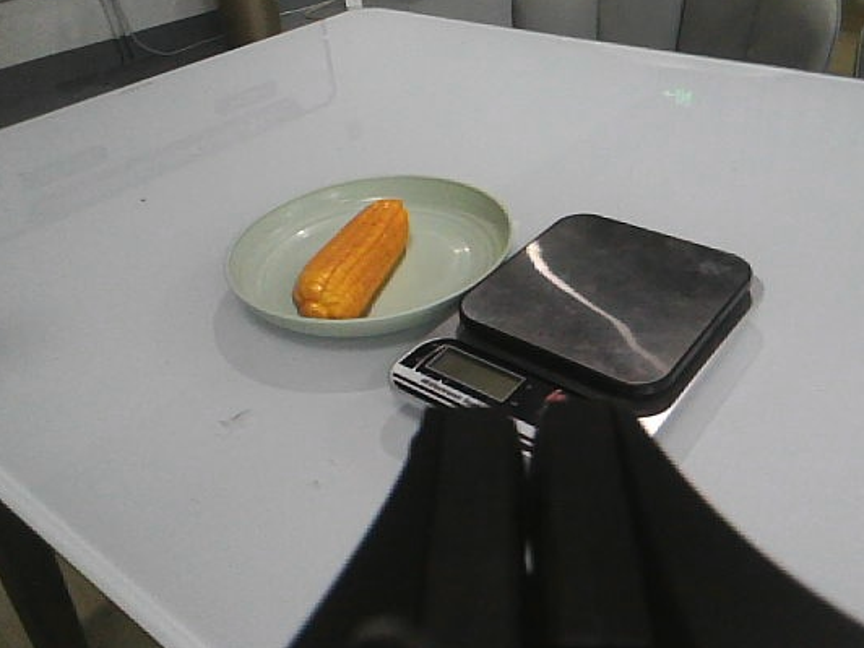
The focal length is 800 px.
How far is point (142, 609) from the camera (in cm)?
35.1
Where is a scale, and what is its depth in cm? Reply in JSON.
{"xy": [608, 309], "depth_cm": 45.3}
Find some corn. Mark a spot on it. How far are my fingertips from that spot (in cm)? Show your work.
Where the fingertips would meet: at (529, 465), depth: about 11.7 cm
Corn: at (341, 280), depth: about 49.5 cm
Forward = object depth - fingertip depth = 49.5 - 11.7 = 37.8 cm
Right of the fingertips: about -10.6 cm
Down from the fingertips: about -1.1 cm
Total distance = sqrt(forward^2 + right^2 + down^2) = sqrt(37.8^2 + (-10.6)^2 + (-1.1)^2) = 39.3 cm
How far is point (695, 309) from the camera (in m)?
0.45
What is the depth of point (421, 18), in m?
1.17
